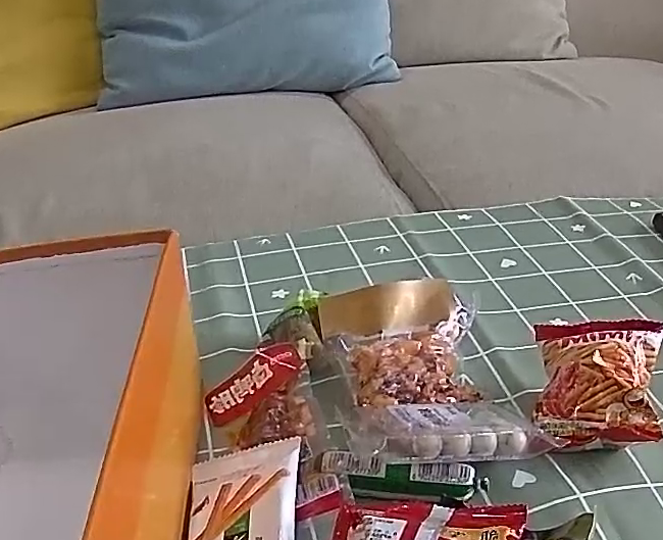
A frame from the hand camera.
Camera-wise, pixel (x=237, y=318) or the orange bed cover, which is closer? No orange bed cover in this image
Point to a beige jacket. Not visible
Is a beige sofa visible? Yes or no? Yes
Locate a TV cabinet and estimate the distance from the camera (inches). TV cabinet not found
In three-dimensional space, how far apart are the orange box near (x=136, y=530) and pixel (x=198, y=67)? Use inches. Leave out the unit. 35.7
